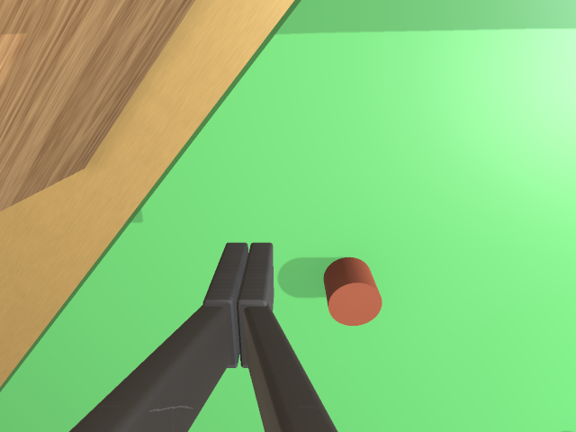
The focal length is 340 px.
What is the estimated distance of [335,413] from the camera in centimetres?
21.3

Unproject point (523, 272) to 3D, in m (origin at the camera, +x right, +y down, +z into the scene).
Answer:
(0.119, 0.028, 0.170)

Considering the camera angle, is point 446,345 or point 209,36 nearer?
point 446,345

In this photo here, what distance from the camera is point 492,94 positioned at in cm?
13.5

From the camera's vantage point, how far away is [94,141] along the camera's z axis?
0.703 meters

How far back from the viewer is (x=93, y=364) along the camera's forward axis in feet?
0.640

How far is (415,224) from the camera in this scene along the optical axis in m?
0.159

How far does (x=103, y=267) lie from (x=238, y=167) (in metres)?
0.088

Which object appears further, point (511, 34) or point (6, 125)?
point (6, 125)

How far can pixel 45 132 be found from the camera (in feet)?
1.617

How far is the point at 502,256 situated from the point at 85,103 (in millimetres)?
604

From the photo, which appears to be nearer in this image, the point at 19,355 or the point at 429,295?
the point at 429,295

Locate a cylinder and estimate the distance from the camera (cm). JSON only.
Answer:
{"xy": [351, 292], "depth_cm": 14.8}

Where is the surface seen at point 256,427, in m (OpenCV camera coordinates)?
(-0.020, 0.138, 0.219)

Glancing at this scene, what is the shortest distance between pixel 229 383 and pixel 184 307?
6.1 centimetres

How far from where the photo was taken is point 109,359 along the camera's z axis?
19.3 centimetres

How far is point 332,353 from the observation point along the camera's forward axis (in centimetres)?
19.2

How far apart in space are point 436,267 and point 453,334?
0.047m
